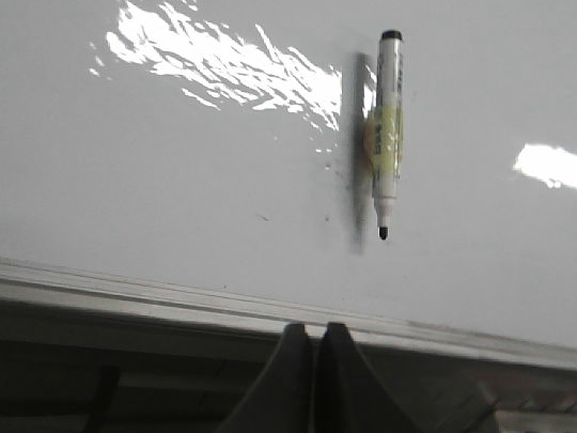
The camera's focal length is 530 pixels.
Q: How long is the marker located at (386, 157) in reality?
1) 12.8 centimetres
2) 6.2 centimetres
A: 1) 12.8 centimetres
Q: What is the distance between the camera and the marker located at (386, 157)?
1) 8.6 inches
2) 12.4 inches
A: 2) 12.4 inches
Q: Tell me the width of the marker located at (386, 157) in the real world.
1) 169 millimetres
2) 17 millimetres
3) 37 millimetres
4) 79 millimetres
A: 2) 17 millimetres
